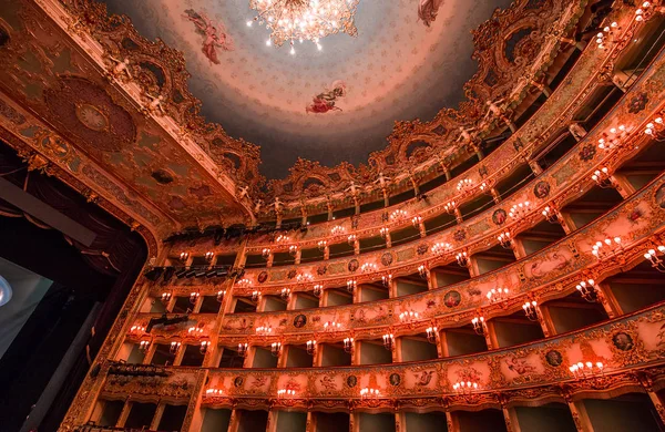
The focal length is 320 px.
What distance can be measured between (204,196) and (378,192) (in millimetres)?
9682

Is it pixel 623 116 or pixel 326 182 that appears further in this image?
pixel 326 182

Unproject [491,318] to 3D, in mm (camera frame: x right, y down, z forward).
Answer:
(4793, 3090, 9578)

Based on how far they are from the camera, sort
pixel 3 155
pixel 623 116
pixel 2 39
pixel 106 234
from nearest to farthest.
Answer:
1. pixel 623 116
2. pixel 2 39
3. pixel 3 155
4. pixel 106 234

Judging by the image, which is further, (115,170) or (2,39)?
(115,170)

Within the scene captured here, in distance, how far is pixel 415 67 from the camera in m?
14.3

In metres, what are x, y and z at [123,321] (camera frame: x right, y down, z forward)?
(-9.98, 5.06, 15.19)

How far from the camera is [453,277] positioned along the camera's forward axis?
12.5 metres

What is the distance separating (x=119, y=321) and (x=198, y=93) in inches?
455

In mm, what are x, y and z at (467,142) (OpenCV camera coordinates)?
(5985, -3276, 14125)

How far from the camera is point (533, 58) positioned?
1198 centimetres

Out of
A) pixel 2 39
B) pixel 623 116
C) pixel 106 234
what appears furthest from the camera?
pixel 106 234

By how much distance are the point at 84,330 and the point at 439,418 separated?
61.8 ft

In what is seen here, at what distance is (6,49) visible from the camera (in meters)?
12.0

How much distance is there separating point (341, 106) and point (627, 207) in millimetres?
12131

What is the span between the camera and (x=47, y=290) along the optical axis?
2198cm

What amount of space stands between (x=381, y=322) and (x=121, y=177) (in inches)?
604

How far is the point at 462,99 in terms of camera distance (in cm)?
1410

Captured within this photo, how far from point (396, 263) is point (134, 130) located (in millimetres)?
13120

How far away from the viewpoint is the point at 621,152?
8.23m

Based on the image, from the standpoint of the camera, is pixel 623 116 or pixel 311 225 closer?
pixel 623 116

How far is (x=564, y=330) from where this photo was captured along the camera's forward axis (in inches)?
343

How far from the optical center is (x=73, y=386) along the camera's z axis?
1335cm
